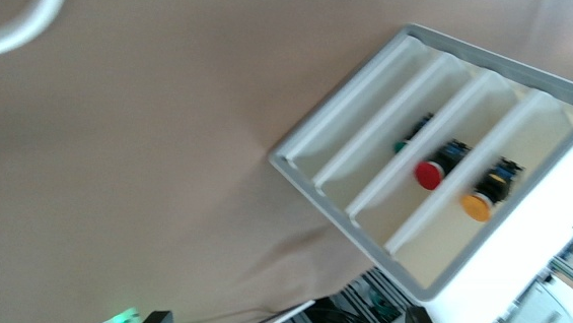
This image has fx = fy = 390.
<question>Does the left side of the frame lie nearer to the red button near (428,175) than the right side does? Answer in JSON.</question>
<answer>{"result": "no"}</answer>
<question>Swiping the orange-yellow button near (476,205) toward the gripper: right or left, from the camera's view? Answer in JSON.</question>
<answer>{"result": "left"}</answer>
